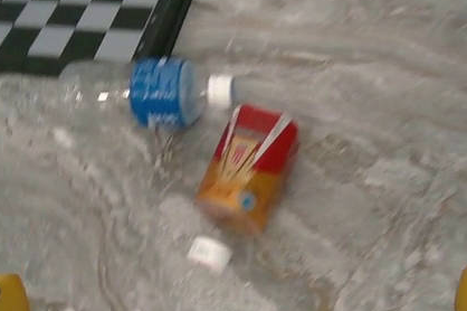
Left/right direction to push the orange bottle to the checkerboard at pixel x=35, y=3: left.
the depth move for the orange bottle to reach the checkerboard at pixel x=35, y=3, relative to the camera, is farther
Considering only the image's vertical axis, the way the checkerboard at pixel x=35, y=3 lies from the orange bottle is up.
